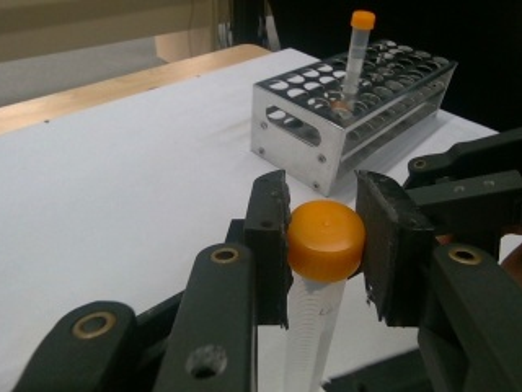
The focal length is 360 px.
Checking: how far is the orange cap @ 327,240 from my camera right now?
a: 0.08 m b: 0.04 m c: 0.13 m d: 0.05 m
a
which of the point at 416,306 and the point at 49,232 does the camera see from farther away
a: the point at 49,232 b: the point at 416,306
a
Could you figure out which of the point at 3,133 and the point at 296,177 is farther away?
a: the point at 3,133 b: the point at 296,177
a
Camera distance of the point at 413,223?
a: 0.17 m b: 0.08 m c: 0.05 m d: 0.11 m
b
